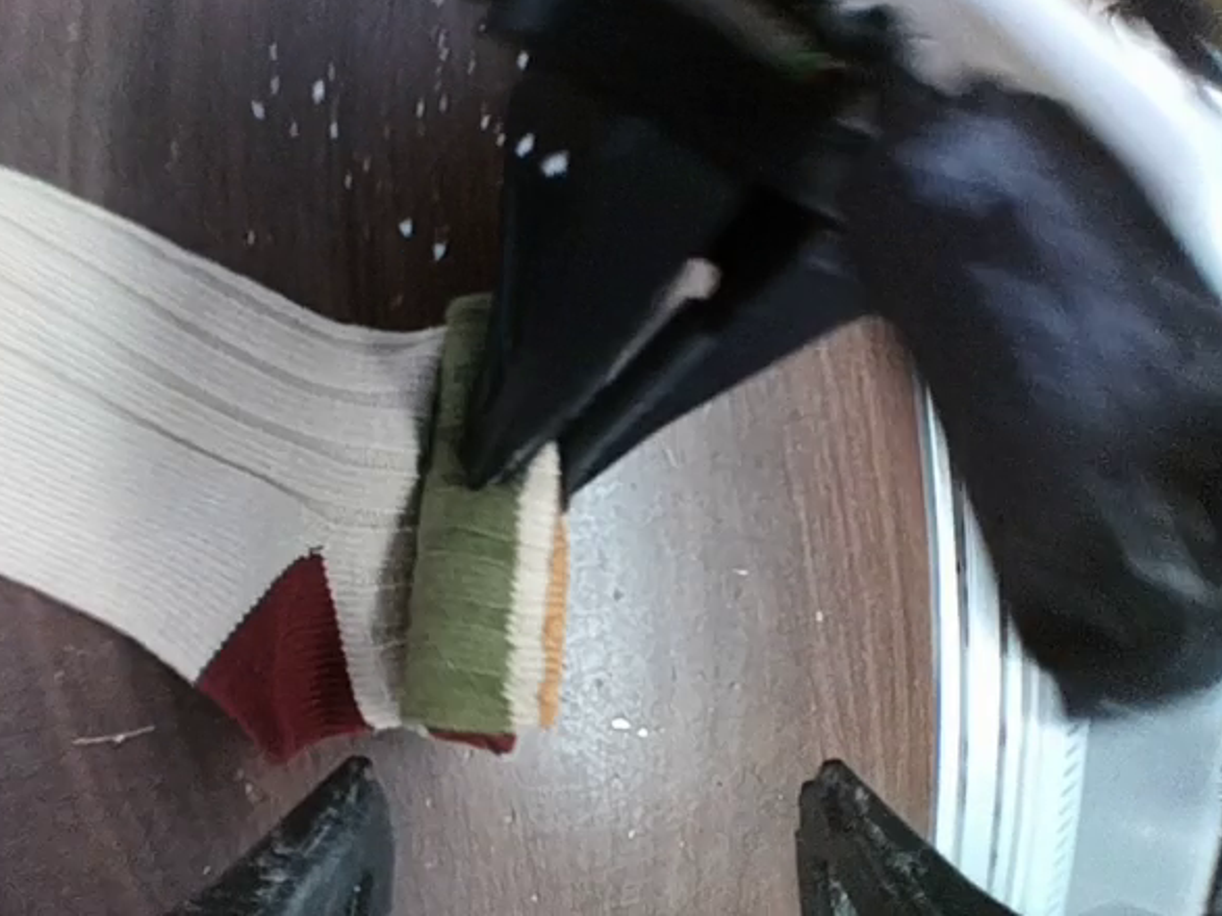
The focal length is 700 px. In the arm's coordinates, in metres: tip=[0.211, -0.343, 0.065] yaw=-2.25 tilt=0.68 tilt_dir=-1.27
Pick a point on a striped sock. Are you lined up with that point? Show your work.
Striped sock: at (150, 442)
Where the gripper would land if lowered straight down: (534, 749)
Gap right in the picture ≈ -0.072 m
Gap up in the picture ≈ 0.054 m
Picture right, in the arm's axes = (cos(yaw), sin(yaw)) = (cos(-2.25), sin(-2.25)) = (-0.628, -0.778)
Picture up, in the arm's axes = (-sin(yaw), cos(yaw)) = (0.778, -0.628)
Move = gap right × picture right + gap up × picture up = -0.072 × (-0.628, -0.778) + 0.054 × (0.778, -0.628) = (0.087, 0.022) m
Goal = tip + move = (0.211, -0.343) + (0.087, 0.022) = (0.298, -0.321) m
Distance to move = √(0.087² + 0.022²) = 0.090 m
Lined up (within 0.02 m)? 0.090 ≥ 0.02, so no
